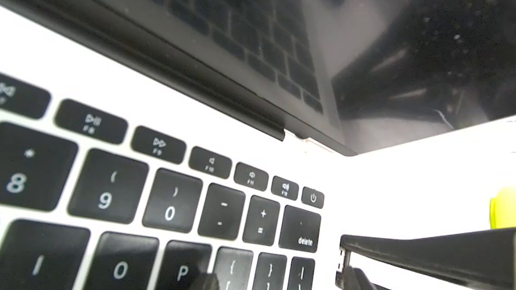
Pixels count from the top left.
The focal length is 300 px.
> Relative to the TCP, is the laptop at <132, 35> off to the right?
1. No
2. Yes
1. No
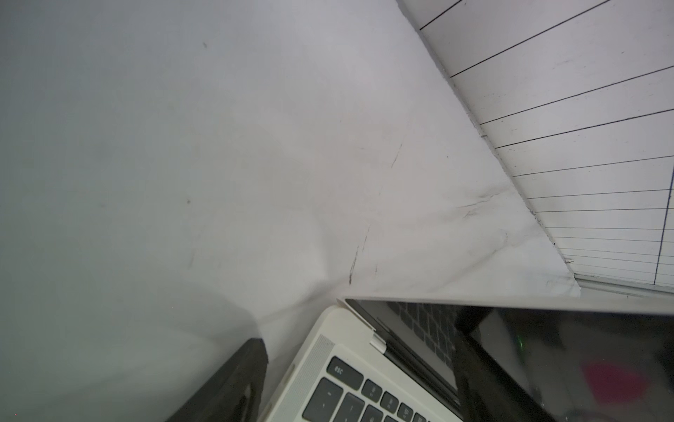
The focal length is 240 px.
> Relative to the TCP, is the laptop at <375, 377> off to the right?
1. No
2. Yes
2. Yes
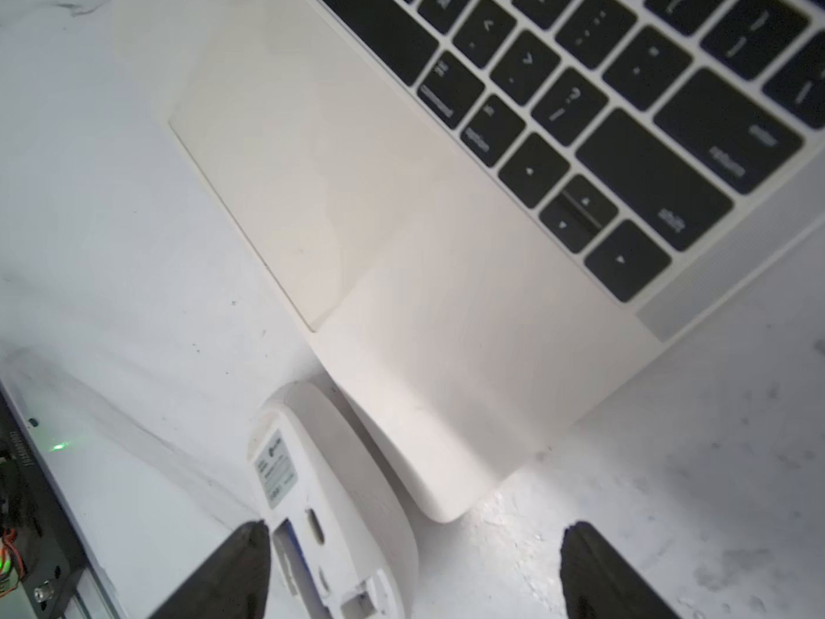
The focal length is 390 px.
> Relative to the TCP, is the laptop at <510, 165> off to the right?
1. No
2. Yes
2. Yes
